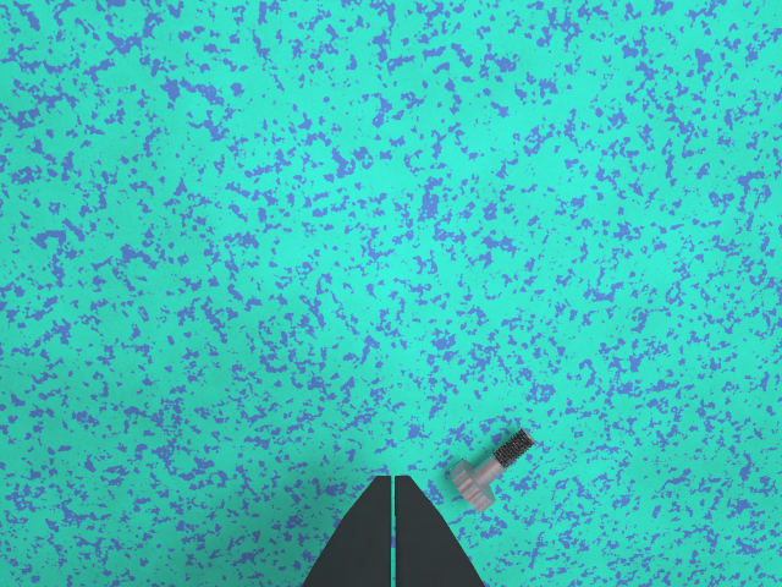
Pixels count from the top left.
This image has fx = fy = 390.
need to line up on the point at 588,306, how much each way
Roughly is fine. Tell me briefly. Slide 76 millimetres right and 35 millimetres up.
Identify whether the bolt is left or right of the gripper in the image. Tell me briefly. The answer is right.
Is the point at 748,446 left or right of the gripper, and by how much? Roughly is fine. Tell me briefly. For the point at 748,446: 152 millimetres right.
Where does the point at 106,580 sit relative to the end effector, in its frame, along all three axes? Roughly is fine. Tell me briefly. It's 120 millimetres left, 80 millimetres down and 45 millimetres forward.
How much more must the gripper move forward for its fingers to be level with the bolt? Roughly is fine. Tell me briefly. Approximately 42 millimetres.
